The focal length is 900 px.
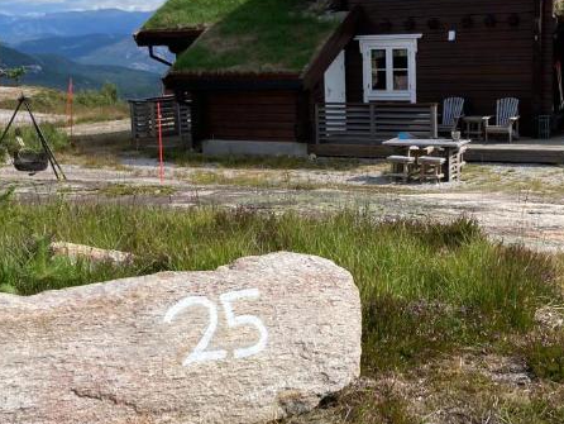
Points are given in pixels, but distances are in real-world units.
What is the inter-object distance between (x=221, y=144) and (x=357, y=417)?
65.9 feet

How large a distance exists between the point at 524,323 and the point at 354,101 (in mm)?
18412

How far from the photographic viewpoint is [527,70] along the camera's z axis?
22854mm

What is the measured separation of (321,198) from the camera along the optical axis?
16242 mm

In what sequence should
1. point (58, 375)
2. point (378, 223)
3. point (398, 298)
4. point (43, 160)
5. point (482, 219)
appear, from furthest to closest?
1. point (43, 160)
2. point (482, 219)
3. point (378, 223)
4. point (398, 298)
5. point (58, 375)

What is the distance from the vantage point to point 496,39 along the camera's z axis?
76.0 feet

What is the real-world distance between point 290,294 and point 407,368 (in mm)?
1300

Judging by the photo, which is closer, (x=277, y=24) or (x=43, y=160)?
(x=43, y=160)

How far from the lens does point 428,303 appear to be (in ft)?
24.8

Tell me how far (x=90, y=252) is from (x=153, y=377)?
3194 millimetres

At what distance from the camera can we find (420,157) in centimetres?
1943

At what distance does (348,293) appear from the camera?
6109 mm

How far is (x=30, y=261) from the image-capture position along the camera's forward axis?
7.60 metres

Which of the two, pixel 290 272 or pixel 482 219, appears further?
pixel 482 219

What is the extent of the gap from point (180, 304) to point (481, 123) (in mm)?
18494

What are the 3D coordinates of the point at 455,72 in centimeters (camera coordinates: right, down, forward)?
(466, -372, 2384)

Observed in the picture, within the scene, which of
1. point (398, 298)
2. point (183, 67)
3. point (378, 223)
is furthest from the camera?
point (183, 67)

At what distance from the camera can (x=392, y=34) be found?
24.5 m

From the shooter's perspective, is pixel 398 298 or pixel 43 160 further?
pixel 43 160

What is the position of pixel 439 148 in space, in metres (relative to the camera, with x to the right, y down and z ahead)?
(3.52, -1.41, 19.89)

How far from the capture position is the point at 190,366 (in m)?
5.54

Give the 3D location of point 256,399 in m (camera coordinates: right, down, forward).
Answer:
(-0.16, 1.19, 5.74)

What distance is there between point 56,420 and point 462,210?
10004 mm
